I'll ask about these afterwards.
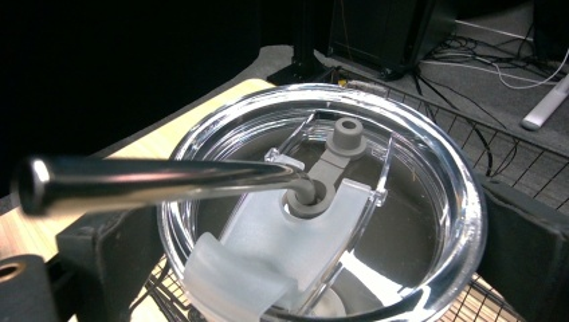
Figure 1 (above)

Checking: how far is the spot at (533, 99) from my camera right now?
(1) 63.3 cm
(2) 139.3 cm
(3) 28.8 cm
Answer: (2) 139.3 cm
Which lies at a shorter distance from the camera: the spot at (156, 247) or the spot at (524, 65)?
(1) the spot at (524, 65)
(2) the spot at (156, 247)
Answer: (2) the spot at (156, 247)
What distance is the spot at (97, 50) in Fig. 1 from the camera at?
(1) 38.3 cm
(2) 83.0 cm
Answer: (2) 83.0 cm
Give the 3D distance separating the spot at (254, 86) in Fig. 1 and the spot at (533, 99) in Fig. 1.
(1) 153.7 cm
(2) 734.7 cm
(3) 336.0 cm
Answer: (1) 153.7 cm
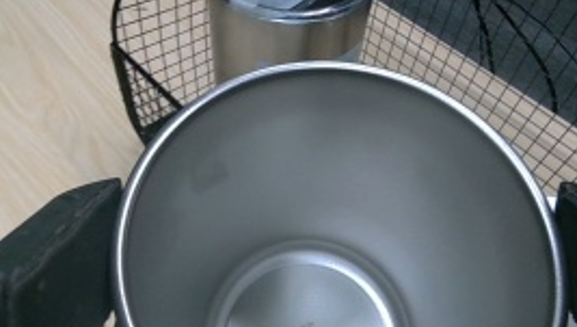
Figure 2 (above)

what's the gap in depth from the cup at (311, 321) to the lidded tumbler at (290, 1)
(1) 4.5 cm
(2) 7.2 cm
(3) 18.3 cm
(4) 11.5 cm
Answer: (4) 11.5 cm
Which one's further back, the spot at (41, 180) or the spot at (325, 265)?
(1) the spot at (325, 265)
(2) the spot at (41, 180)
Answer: (2) the spot at (41, 180)
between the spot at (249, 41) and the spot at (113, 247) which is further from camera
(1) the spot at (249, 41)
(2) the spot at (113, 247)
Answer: (1) the spot at (249, 41)
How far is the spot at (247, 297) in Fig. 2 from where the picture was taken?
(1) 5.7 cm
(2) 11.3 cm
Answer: (2) 11.3 cm
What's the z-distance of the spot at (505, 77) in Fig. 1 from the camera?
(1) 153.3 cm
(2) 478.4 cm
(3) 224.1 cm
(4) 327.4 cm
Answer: (1) 153.3 cm
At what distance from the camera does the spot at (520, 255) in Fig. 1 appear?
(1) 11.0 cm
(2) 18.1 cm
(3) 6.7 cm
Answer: (3) 6.7 cm
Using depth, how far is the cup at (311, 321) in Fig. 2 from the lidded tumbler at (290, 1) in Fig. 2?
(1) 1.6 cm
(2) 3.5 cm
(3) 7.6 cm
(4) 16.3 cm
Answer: (4) 16.3 cm
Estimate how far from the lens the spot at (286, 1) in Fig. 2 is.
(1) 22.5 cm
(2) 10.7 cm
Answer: (1) 22.5 cm
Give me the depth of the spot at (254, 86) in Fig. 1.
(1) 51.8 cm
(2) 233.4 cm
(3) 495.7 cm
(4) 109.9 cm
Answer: (1) 51.8 cm
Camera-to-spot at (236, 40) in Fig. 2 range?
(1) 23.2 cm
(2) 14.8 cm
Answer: (1) 23.2 cm
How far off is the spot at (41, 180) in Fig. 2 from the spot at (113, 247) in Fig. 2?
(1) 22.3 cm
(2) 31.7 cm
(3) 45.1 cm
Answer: (2) 31.7 cm
